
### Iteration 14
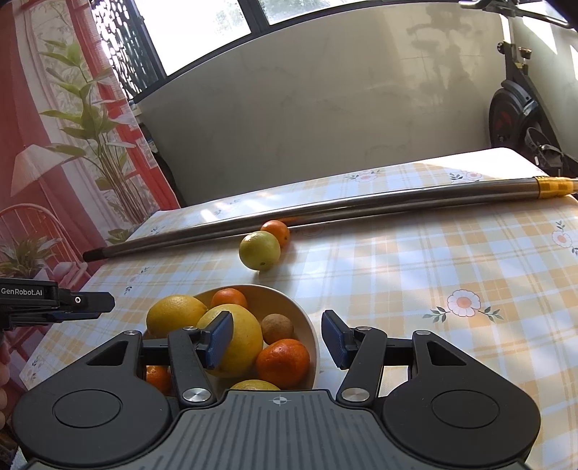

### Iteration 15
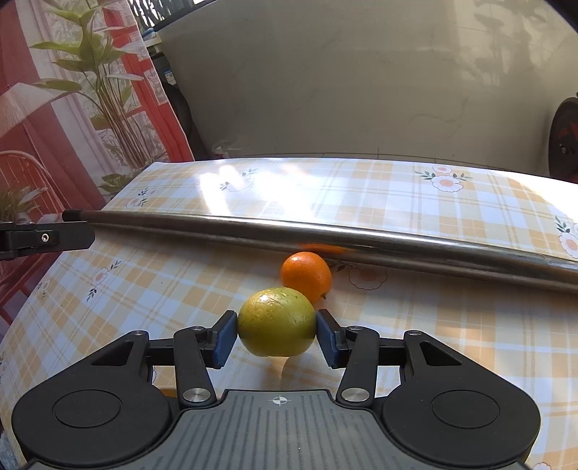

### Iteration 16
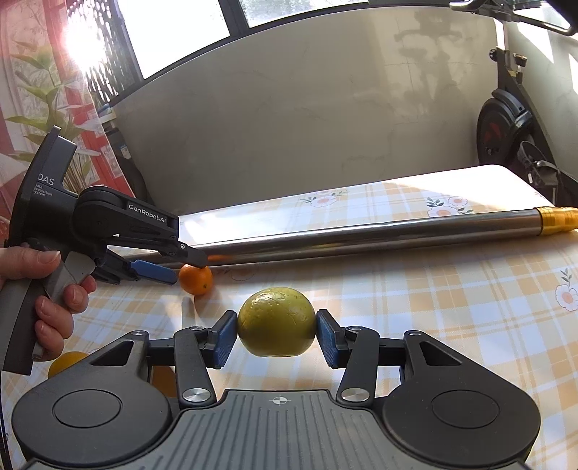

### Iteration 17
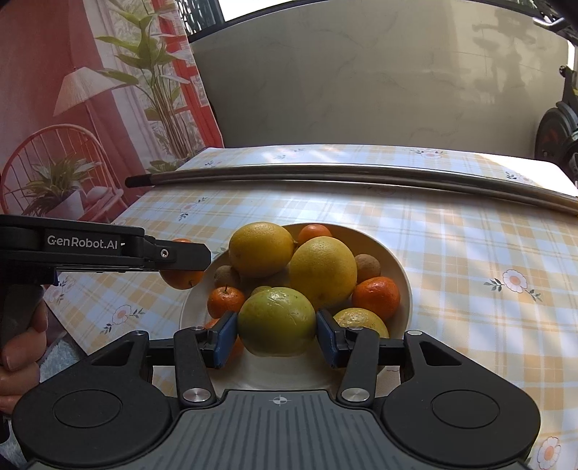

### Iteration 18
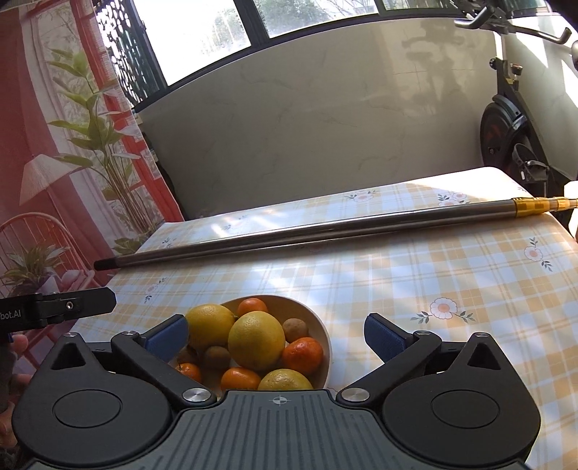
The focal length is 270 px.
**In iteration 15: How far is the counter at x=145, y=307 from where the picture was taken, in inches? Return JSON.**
{"result_in": 9.7}

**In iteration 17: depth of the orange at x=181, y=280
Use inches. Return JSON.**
{"result_in": 6.9}

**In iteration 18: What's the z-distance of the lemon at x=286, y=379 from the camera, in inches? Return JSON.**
{"result_in": 7.8}

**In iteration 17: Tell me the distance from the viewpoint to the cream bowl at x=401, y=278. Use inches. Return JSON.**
{"result_in": 8.1}

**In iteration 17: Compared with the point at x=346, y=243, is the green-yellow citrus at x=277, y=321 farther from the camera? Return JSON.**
{"result": false}

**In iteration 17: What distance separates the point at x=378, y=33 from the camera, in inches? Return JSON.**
{"result_in": 36.5}

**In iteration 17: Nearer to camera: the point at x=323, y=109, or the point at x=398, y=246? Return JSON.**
{"result": "point at x=398, y=246"}

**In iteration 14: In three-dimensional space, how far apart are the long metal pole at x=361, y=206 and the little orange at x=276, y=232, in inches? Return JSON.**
{"result_in": 4.4}

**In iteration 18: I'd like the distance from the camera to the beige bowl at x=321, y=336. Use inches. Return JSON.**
{"result_in": 9.9}

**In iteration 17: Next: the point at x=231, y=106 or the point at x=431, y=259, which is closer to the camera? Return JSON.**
{"result": "point at x=431, y=259"}

